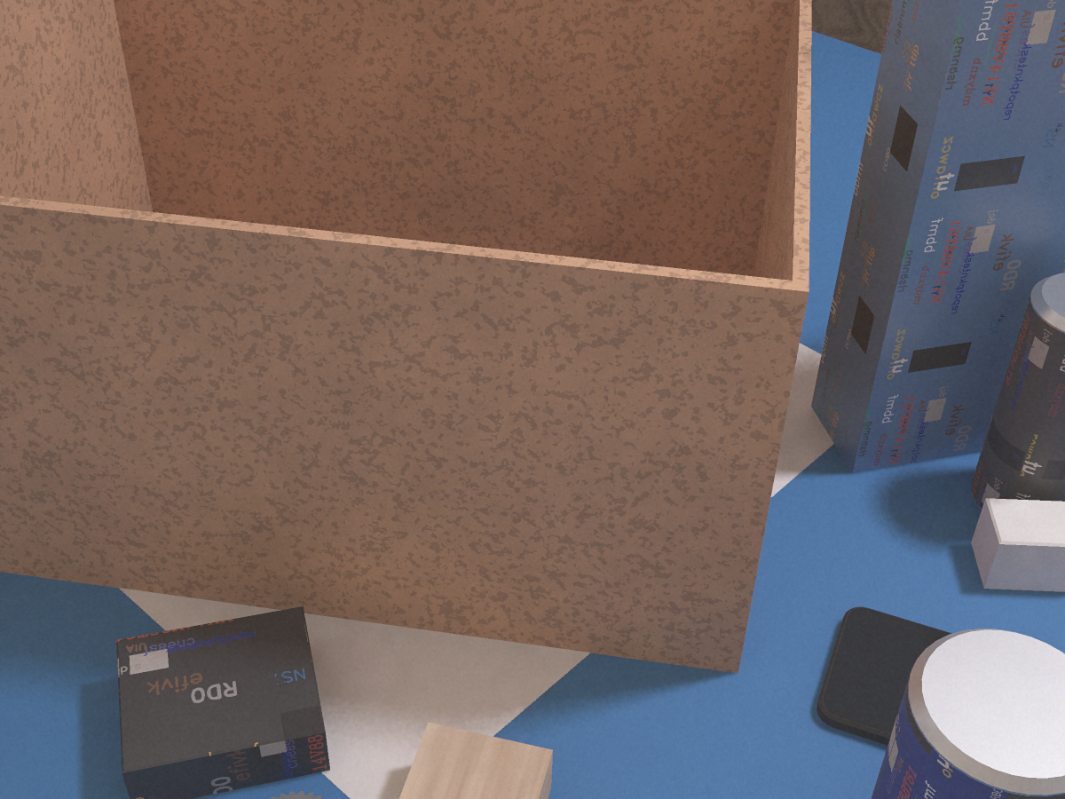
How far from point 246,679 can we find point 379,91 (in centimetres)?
37.1

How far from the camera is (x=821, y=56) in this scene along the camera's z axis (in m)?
1.130

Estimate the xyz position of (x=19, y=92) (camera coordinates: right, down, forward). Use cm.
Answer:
(-26.2, -15.7, 70.8)

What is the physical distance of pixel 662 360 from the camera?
0.535 m

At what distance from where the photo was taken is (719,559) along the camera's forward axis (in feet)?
1.969

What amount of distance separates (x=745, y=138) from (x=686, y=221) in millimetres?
66

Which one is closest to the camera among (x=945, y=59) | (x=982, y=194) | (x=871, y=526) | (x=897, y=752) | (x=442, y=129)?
(x=897, y=752)

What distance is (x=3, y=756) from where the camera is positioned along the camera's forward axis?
604 millimetres

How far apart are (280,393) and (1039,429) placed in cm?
36.6

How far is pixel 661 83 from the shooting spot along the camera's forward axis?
782 mm

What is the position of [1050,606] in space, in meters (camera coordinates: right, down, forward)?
(0.256, 0.102, 0.682)

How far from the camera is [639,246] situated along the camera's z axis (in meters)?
0.854

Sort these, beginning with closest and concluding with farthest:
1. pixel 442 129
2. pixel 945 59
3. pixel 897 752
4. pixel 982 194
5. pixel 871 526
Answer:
pixel 897 752 → pixel 945 59 → pixel 982 194 → pixel 871 526 → pixel 442 129

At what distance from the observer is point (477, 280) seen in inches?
20.65

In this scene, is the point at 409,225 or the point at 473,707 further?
the point at 409,225

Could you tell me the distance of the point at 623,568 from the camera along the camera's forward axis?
24.15 inches

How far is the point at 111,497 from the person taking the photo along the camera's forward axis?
63.7 centimetres

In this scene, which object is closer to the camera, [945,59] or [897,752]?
[897,752]

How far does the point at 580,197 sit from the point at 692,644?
31.2cm

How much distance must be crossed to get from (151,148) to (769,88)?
1.255 ft

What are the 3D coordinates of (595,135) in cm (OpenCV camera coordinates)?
(3.7, -15.5, 81.0)

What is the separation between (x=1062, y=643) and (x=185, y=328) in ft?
1.426

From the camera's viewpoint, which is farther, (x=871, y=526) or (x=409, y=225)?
(x=409, y=225)
